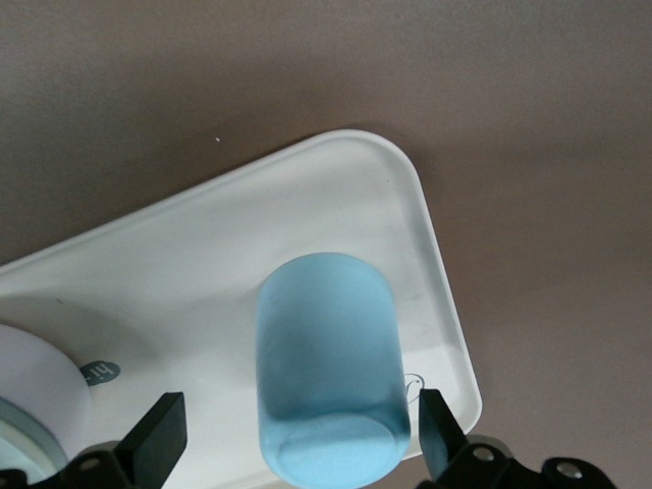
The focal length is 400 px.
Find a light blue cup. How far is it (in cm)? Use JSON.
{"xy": [333, 422], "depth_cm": 13.5}
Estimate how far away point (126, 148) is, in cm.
17.0
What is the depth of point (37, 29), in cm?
14.8
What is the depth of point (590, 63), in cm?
16.9
